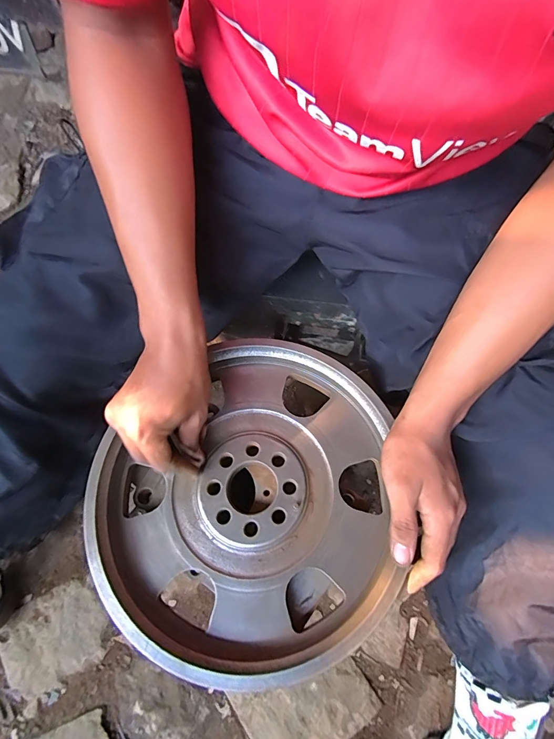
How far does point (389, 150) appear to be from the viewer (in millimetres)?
259

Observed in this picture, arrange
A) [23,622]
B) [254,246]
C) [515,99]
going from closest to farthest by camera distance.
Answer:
[515,99] < [254,246] < [23,622]

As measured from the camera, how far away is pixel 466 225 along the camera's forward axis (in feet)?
1.158

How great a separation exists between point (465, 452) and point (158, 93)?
412mm

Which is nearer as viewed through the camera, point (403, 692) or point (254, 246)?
point (254, 246)

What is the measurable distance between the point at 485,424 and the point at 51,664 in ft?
2.293

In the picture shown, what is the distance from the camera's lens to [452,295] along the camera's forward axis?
355mm

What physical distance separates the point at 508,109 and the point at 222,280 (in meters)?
0.292

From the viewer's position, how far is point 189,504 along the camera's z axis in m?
0.381

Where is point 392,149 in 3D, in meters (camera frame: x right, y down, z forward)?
(0.079, -0.150, 0.257)

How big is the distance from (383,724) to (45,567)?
1.864 feet

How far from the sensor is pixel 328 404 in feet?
1.368

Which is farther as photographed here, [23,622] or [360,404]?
[23,622]

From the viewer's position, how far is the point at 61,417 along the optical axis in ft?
1.565

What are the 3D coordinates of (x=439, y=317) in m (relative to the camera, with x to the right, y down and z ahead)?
(0.155, -0.050, 0.360)

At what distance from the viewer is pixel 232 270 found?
1.397 ft

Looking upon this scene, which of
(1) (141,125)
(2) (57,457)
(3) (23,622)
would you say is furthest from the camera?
(3) (23,622)

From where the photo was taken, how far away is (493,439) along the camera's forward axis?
35.4cm

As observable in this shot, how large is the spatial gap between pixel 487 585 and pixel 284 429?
269mm

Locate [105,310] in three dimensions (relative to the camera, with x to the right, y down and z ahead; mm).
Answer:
(-180, -62, 398)

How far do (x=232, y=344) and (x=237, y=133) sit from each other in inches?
8.14

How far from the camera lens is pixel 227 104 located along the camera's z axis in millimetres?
350
